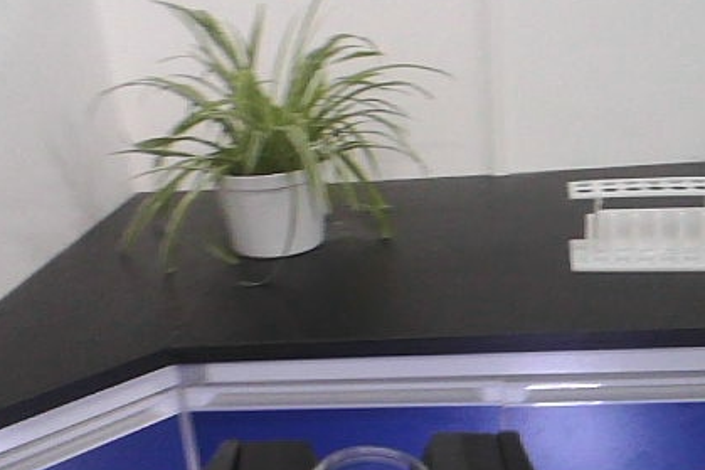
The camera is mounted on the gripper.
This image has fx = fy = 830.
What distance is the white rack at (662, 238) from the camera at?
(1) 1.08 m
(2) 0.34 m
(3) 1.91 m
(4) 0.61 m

(1) 1.08 m

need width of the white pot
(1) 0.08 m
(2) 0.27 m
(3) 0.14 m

(3) 0.14 m

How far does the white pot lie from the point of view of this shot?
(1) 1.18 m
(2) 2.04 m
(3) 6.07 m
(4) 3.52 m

(1) 1.18 m

